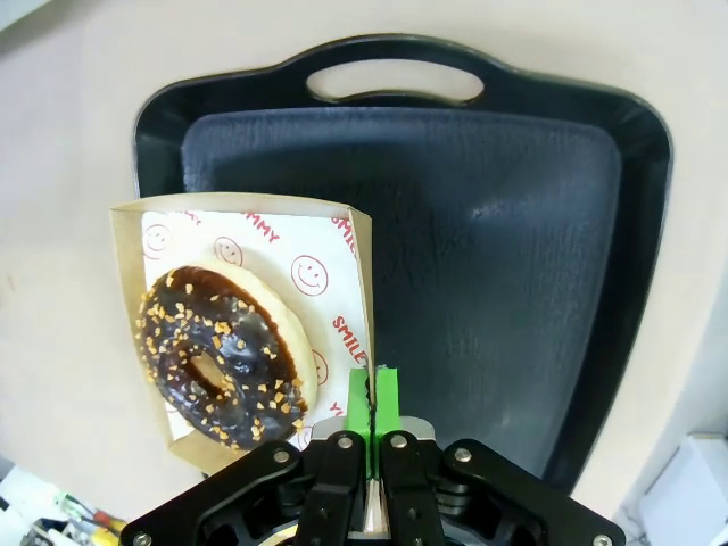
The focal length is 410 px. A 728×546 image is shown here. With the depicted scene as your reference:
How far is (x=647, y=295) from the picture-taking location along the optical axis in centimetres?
18.7

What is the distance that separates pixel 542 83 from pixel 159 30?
8.51 inches

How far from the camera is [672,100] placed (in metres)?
0.17

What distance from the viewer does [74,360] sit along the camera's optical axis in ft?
1.00

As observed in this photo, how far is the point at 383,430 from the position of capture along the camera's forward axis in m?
0.11

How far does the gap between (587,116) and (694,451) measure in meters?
1.75

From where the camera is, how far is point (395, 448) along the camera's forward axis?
0.324ft

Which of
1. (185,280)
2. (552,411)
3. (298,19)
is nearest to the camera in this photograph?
(185,280)

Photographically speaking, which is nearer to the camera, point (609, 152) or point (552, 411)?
point (609, 152)

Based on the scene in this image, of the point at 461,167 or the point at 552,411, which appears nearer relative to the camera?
the point at 461,167

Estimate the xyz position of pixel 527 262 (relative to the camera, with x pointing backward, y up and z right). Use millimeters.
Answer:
(-216, 11, 87)

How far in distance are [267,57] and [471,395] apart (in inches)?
9.26

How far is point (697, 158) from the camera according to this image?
0.18 meters

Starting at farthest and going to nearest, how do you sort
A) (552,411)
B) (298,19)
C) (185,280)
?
(552,411)
(298,19)
(185,280)

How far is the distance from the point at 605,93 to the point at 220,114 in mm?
200

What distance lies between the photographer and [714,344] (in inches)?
42.29

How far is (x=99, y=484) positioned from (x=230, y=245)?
1.478 feet

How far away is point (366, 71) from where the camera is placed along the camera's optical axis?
0.19m

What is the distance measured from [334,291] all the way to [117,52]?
0.710 ft

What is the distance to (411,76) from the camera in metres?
0.19

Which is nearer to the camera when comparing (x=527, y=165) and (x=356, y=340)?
(x=356, y=340)

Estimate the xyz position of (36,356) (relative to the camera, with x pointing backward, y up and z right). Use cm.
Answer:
(-31.8, -7.5, -33.8)

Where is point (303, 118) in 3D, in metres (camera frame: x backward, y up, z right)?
(-0.203, 0.086, -0.035)
